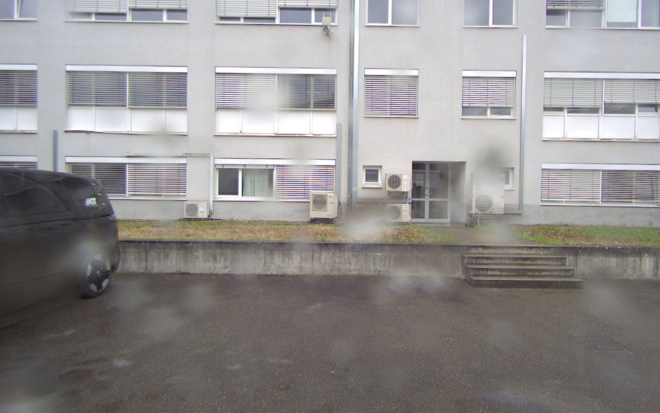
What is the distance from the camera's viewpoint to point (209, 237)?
25.5ft

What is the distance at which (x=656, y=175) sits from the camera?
12.8 metres

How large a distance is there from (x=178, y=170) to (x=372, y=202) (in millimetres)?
6928

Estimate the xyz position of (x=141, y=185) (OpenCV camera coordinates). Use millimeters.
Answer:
(-6678, -714, 13144)

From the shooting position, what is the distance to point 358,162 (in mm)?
12868

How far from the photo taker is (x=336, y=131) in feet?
42.0

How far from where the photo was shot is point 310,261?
749 centimetres

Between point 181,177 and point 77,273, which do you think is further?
point 181,177

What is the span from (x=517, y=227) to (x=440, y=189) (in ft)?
18.9

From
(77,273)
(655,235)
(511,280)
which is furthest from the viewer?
(655,235)

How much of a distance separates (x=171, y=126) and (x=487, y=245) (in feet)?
36.3

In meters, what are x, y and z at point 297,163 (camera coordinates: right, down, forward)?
(-1.15, -1.45, 12.98)

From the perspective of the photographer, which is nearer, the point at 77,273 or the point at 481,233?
the point at 77,273

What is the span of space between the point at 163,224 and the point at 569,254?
403 inches

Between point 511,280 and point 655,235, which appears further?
point 655,235

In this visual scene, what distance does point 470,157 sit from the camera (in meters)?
12.8

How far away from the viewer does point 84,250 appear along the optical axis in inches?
226

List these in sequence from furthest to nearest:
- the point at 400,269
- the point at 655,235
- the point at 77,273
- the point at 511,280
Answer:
the point at 655,235 > the point at 400,269 > the point at 511,280 > the point at 77,273

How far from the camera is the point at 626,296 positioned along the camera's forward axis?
24.3 ft

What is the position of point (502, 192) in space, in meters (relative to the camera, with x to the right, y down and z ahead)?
(6.08, -0.48, 12.79)

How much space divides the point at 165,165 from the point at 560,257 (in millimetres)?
12194

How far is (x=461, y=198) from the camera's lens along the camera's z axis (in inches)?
510

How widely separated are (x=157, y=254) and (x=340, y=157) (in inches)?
279
